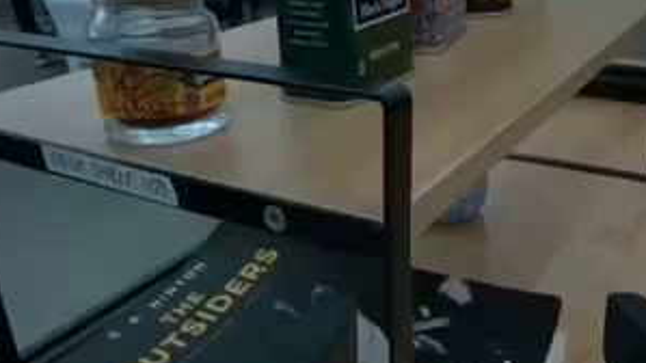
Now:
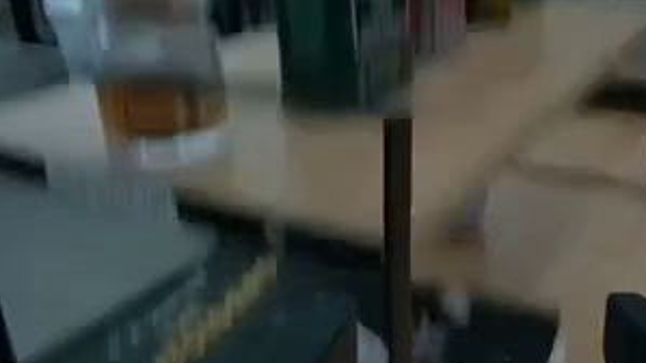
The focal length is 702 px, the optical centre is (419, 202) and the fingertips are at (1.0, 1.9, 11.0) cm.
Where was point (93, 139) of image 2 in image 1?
[92, 129]
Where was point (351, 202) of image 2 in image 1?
[350, 190]
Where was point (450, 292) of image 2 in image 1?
[451, 280]
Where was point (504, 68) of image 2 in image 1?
[505, 56]
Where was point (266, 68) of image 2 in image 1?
[266, 57]
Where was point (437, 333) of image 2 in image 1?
[438, 322]
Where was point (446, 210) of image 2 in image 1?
[446, 198]
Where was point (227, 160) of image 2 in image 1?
[227, 150]
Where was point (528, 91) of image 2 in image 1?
[529, 81]
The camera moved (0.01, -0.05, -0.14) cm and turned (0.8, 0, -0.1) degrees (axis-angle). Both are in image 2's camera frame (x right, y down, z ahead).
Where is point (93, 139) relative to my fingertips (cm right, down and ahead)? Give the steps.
In image 1: (92, 129)
Lens distortion: small
Corrected for the turn = (92, 129) rotated by (-0.8, 0, 0.1) degrees = (93, 138)
Disparity in y = 138 - 139 = -1 px, too small to triangulate
Depth by eye: about 23.7 cm
Right of the camera = (x - centre x) * depth / focal length = (93 - 419) * 23.7 / 702 = -11.0 cm
Down from the camera = (y - centre y) * depth / focal length = (139 - 202) * 23.7 / 702 = -2.1 cm
Offset = (right, down, depth) - fingertips = (-11.0, -2.1, 23.7) - (1.0, 1.9, 11.0) = (-12.0, -4.0, 12.7) cm
Would the fingertips close on that exact spot? no
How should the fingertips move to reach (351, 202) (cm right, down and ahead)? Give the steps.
In image 1: (350, 190)
Lens distortion: small
Corrected for the turn = (350, 190) rotated by (-0.8, 0, 0.1) degrees = (350, 200)
Disparity in y = 200 - 202 = -2 px, too small to triangulate
Depth by eye: about 19.1 cm
Right of the camera = (x - centre x) * depth / focal length = (351 - 419) * 19.1 / 702 = -1.9 cm
Down from the camera = (y - centre y) * depth / focal length = (202 - 202) * 19.1 / 702 = 0.0 cm
Offset = (right, down, depth) - fingertips = (-1.9, 0.0, 19.1) - (1.0, 1.9, 11.0) = (-2.9, -1.9, 8.1) cm
Would the fingertips close on that exact spot? no
